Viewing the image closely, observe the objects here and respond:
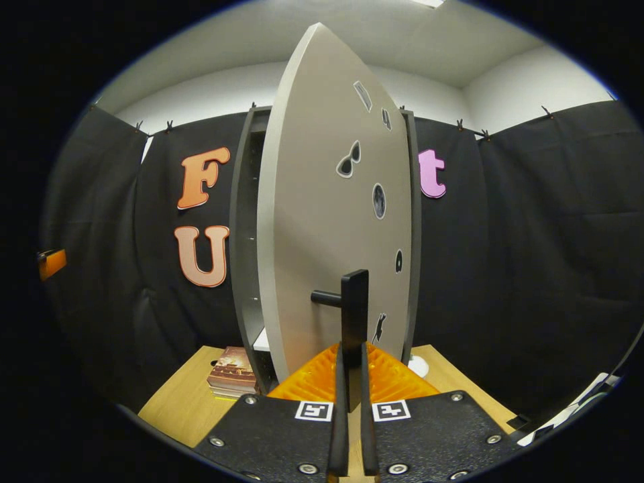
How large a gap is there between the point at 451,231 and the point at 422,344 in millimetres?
713

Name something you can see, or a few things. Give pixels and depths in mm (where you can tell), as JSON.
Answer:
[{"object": "sticker-covered door", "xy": [330, 227]}, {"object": "white round coaster", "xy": [418, 365], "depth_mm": 570}]

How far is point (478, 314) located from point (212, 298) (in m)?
1.396

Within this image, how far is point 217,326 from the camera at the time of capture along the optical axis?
80.6cm

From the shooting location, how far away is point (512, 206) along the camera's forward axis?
30.67 inches

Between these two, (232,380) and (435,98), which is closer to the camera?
(232,380)

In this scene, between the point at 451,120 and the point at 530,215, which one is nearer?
the point at 530,215

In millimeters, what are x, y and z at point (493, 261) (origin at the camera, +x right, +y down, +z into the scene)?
(953, 127, 906)

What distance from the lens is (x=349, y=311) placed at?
120 mm

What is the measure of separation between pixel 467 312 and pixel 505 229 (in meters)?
0.575

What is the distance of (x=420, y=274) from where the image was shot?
3.105 feet

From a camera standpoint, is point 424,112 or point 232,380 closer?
point 232,380

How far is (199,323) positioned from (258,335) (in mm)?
549

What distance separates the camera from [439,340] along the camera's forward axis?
3.055 ft

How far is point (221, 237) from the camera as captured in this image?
80.1 cm

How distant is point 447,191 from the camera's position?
3.121 feet

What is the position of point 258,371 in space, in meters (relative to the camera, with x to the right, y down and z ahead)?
(-0.174, 0.365, 0.426)

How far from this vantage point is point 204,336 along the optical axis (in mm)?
802
